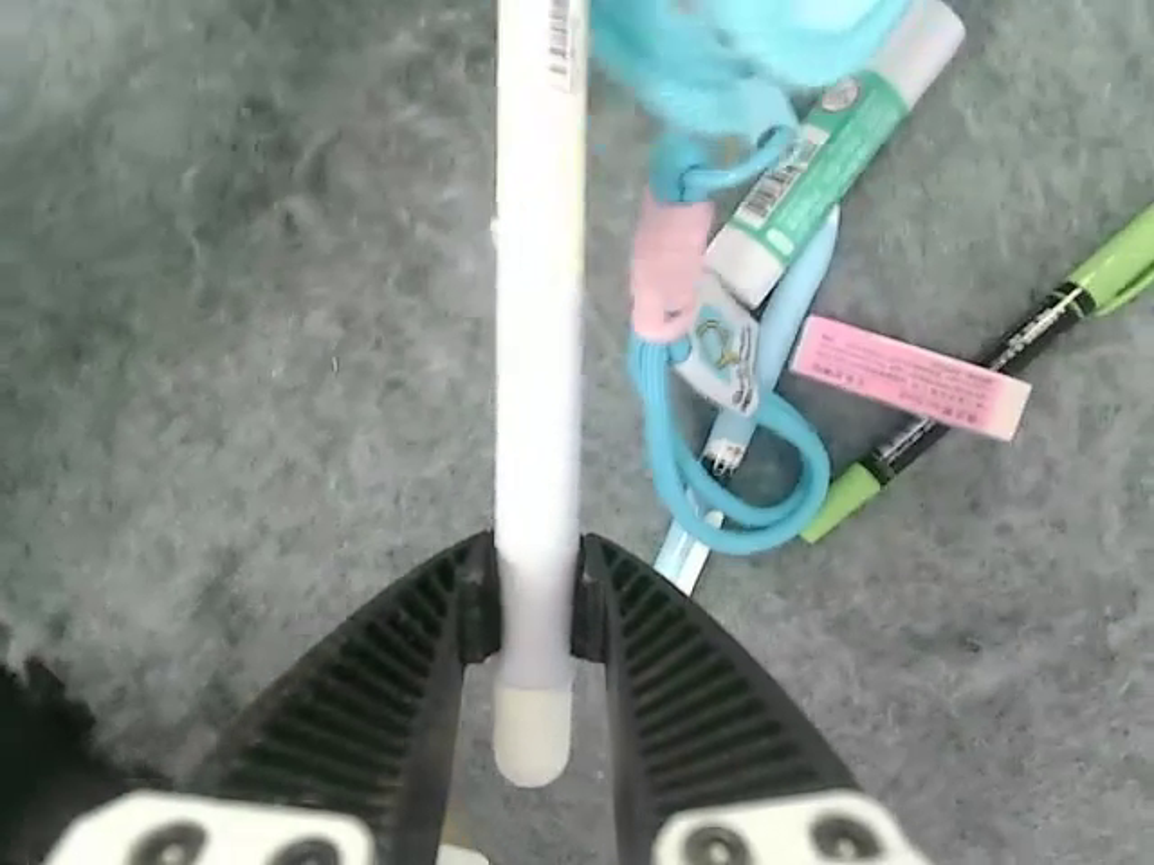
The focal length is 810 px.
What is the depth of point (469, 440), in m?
0.224
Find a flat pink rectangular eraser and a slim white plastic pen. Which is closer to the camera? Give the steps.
Flat pink rectangular eraser: pixel (911, 377), depth ≈ 21.2 cm
Slim white plastic pen: pixel (538, 325), depth ≈ 12.2 cm
Depths: 12.2 < 21.2
Closer: slim white plastic pen
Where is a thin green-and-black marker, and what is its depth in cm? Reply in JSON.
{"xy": [1082, 291], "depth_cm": 22.3}
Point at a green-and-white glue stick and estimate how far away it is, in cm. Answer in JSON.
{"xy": [830, 146], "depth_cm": 20.1}
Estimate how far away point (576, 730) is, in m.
0.243
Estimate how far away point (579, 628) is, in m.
0.128
